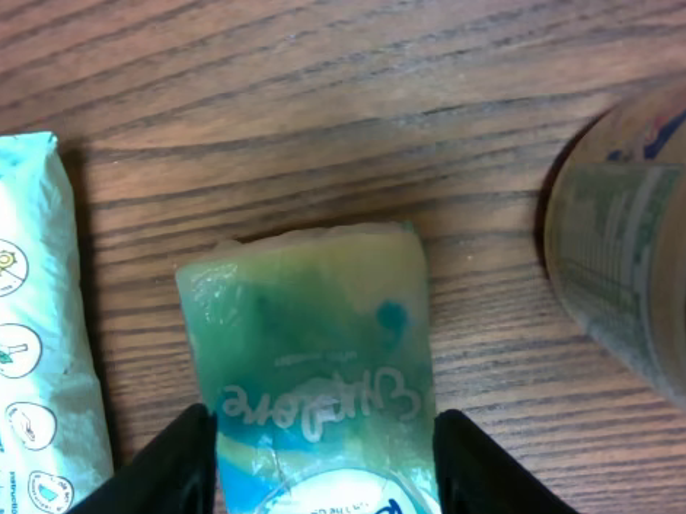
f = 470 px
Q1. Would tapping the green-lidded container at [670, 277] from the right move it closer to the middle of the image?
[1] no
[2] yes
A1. 2

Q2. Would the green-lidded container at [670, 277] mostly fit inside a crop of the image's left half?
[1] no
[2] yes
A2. 1

